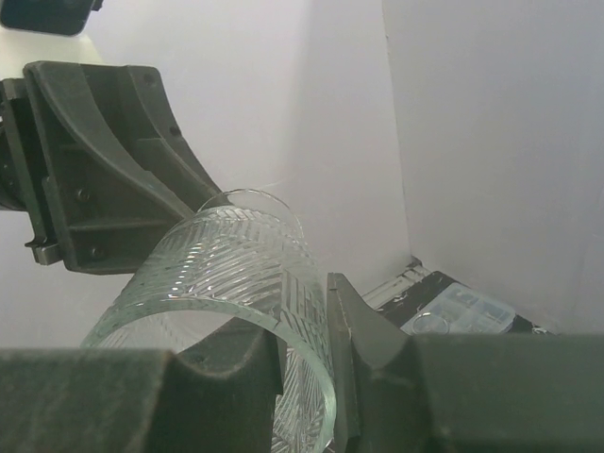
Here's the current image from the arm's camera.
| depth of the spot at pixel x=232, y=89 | 0.66 metres. |
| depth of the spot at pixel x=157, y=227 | 0.20 metres. |
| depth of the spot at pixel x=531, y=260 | 0.70 metres. |
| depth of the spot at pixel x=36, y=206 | 0.20 metres. |
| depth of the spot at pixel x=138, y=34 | 0.57 metres. |
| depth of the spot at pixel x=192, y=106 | 0.64 metres. |
